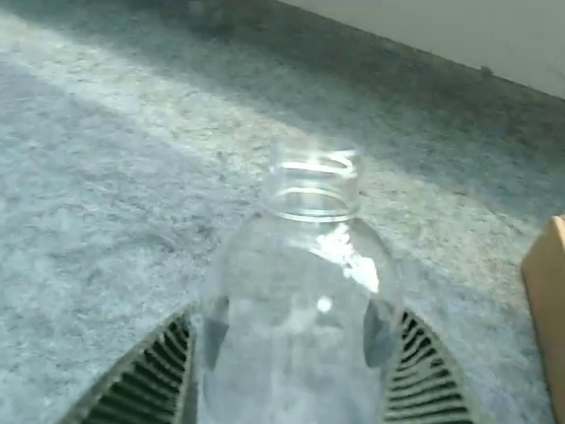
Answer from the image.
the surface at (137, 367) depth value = 9.3 cm
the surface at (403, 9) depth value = 40.9 cm
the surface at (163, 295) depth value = 22.2 cm
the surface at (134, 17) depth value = 39.4 cm
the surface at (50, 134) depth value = 28.6 cm
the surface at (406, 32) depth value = 42.1 cm
